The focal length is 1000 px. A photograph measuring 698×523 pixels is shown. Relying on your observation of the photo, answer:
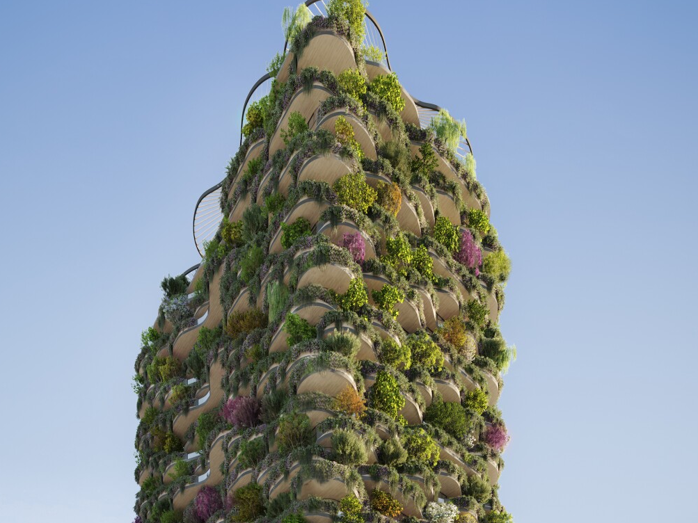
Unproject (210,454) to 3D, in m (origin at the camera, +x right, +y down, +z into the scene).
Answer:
(-6.87, 9.58, 49.59)

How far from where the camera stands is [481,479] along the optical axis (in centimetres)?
4769

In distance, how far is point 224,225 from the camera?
5697cm

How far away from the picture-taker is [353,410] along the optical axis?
137ft

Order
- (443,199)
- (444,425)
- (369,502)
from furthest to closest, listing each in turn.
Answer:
(443,199), (444,425), (369,502)

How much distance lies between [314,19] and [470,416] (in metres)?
22.4

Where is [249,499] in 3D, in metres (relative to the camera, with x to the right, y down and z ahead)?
(-4.16, 9.92, 41.76)

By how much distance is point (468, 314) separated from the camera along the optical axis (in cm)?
5478

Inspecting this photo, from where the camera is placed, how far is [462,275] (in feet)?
180

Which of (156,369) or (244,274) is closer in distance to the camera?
(244,274)

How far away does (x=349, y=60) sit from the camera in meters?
53.0

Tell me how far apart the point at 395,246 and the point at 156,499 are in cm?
2100

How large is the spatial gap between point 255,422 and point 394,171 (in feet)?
49.3

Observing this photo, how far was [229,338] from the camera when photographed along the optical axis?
53.1 m

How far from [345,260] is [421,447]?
897 centimetres

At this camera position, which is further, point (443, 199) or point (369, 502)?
point (443, 199)

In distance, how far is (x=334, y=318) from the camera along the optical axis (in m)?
44.0

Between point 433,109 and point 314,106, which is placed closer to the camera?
point 314,106

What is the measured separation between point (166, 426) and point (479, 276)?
67.1ft

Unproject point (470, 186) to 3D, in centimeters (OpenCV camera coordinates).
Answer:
(729, -450, 6027)

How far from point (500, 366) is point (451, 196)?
1003cm

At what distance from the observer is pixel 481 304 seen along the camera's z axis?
2196 inches

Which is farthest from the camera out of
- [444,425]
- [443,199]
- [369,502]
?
[443,199]
